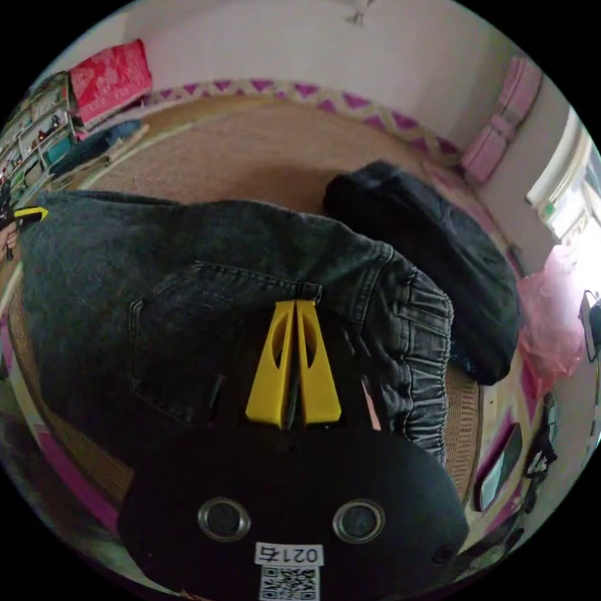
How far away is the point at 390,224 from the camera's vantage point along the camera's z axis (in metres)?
0.274

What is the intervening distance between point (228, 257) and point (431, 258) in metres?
0.295

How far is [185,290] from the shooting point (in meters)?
0.208

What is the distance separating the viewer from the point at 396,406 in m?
0.169

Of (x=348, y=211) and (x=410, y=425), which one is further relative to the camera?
(x=348, y=211)

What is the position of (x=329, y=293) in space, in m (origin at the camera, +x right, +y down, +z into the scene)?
(0.034, -0.008, 0.226)

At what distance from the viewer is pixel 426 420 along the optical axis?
0.542ft

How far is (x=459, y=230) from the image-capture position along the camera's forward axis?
0.326 meters

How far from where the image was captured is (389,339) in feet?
0.663

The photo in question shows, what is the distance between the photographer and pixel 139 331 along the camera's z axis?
0.176 meters

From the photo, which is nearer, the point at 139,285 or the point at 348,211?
the point at 139,285

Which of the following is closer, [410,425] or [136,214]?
[410,425]

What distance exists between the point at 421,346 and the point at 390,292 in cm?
7.7

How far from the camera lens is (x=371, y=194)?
29.3 cm

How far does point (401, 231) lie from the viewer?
10.47 inches

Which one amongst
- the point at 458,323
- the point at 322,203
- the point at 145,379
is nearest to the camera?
the point at 145,379

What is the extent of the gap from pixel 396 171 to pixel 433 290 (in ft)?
1.135

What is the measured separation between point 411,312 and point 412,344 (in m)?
0.038

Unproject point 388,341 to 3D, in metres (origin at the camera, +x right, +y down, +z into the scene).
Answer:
(0.100, 0.047, 0.202)

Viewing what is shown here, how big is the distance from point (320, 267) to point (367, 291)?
0.208 ft

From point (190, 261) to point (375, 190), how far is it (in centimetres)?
33.1

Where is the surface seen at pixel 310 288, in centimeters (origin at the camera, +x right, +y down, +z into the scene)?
(1.1, -1.5, 22.6)

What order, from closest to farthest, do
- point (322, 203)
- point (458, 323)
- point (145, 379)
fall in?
point (145, 379)
point (458, 323)
point (322, 203)
